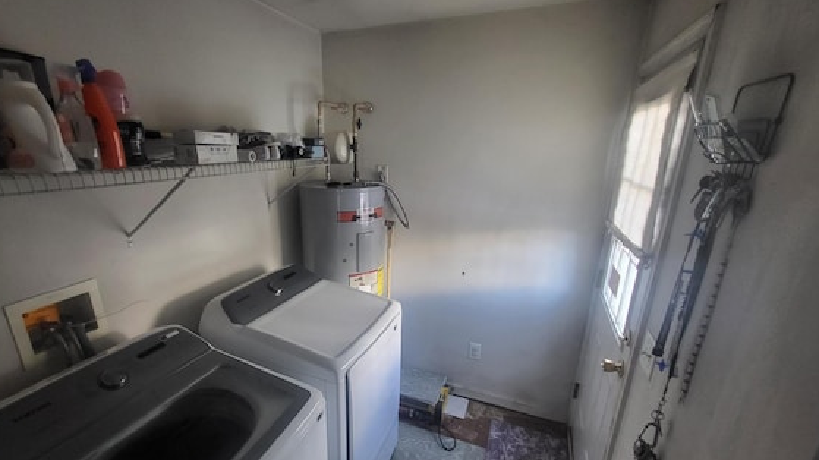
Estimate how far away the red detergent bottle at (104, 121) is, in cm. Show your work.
Edge pixels: (83, 58), (117, 169)
Physical span ≈ 32.3 cm
Span in pixels = √((117 − 83)² + (169 − 58)²) = 116 px
Focal length ≈ 340 px
Distance from the camera = focal length × physical span ÷ span in pixels = 340 × 32.3 ÷ 116 = 94.7 cm
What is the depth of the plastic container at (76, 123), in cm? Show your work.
Edge pixels: (58, 64), (90, 168)
Physical span ≈ 30.4 cm
Span in pixels = √((90 − 58)² + (168 − 64)²) = 109 px
Distance from the camera = focal length × physical span ÷ span in pixels = 340 × 30.4 ÷ 109 = 94.8 cm
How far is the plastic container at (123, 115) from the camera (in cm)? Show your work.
Edge pixels: (106, 69), (142, 165)
Physical span ≈ 34.3 cm
Span in pixels = √((142 − 106)² + (165 − 69)²) = 103 px
Distance from the camera = focal length × physical span ÷ span in pixels = 340 × 34.3 ÷ 103 = 113.2 cm
